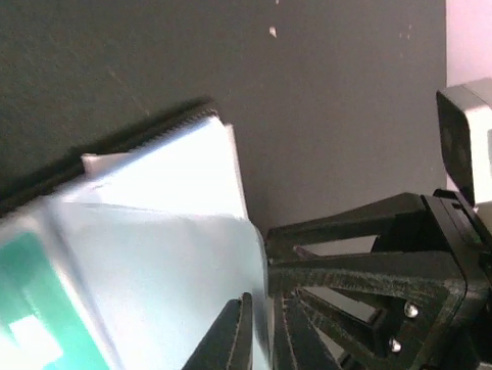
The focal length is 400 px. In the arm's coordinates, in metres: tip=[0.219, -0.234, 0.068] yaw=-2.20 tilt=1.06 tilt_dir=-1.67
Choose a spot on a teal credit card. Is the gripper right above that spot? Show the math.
Teal credit card: at (15, 279)
Where the gripper would land: (120, 287)
Offset right in the picture ≈ -0.030 m
Offset up in the picture ≈ 0.008 m
Picture right, in the arm's axes = (cos(yaw), sin(yaw)) = (cos(-2.20), sin(-2.20)) = (-0.589, -0.808)
Picture up, in the arm's axes = (-sin(yaw), cos(yaw)) = (0.808, -0.589)
Move = offset right × picture right + offset up × picture up = -0.030 × (-0.589, -0.808) + 0.008 × (0.808, -0.589) = (0.024, 0.020) m
Target = tip + move = (0.219, -0.234) + (0.024, 0.020) = (0.243, -0.214) m
Length of the move = √(0.024² + 0.020²) = 0.031 m
Lined up (within 0.02 m)? 0.031 ≥ 0.02, so no
